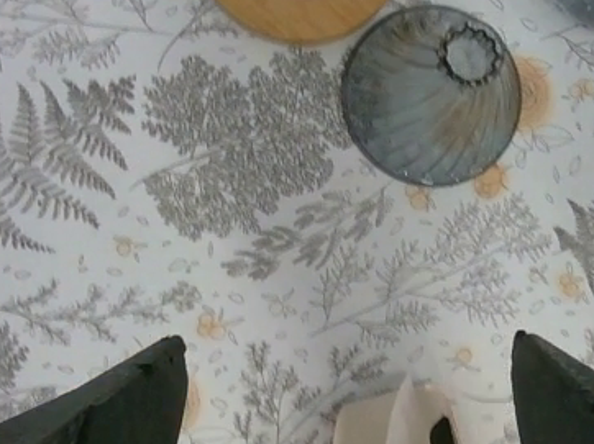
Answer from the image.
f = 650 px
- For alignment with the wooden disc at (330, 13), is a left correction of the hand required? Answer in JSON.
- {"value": true}
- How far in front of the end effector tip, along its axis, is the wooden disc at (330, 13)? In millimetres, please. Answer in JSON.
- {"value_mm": 269}
